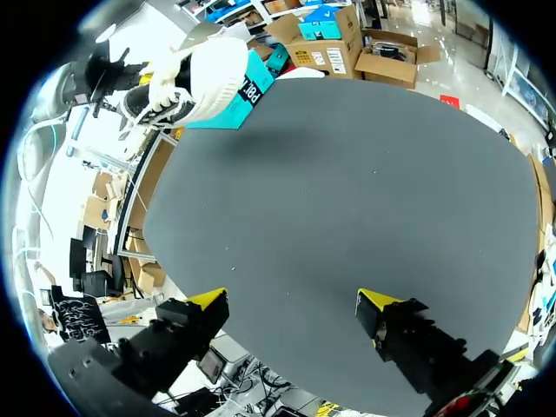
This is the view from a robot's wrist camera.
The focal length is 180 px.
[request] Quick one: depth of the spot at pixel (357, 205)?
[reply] Approx. 28.7 cm
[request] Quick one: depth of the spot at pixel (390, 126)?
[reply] Approx. 29.2 cm
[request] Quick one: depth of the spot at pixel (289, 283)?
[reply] Approx. 30.0 cm
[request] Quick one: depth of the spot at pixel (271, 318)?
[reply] Approx. 29.6 cm
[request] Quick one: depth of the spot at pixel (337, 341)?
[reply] Approx. 24.4 cm
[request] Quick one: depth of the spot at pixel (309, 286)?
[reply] Approx. 28.6 cm
